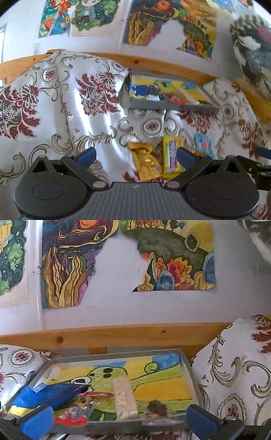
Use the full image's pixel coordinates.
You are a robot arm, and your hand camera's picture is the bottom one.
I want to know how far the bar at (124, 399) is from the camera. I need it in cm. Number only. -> 34.0
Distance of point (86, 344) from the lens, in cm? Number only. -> 54.6
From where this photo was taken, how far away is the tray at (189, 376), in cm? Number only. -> 40.6
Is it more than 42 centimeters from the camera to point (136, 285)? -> Yes.
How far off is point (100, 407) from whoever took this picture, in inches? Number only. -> 14.5
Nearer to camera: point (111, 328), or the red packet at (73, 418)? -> red packet at (73, 418)
